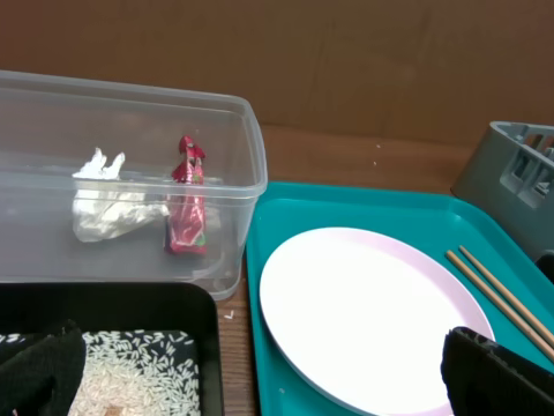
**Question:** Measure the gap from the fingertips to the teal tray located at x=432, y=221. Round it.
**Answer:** The teal tray is 0.41 m away.

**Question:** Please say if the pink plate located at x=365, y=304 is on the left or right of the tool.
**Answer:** Pretty sure it's right.

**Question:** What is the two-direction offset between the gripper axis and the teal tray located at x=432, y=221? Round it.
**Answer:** The gripper should go 0.20 m right and 0.14 m down.

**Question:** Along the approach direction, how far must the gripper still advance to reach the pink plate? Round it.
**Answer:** 0.18 m.

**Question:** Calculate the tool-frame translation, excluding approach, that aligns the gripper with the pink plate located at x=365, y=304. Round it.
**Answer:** It's 0.08 m right and 0.14 m down.

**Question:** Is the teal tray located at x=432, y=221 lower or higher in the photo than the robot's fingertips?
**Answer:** In the photo, the teal tray located at x=432, y=221 appears higher than the robot's fingertips.

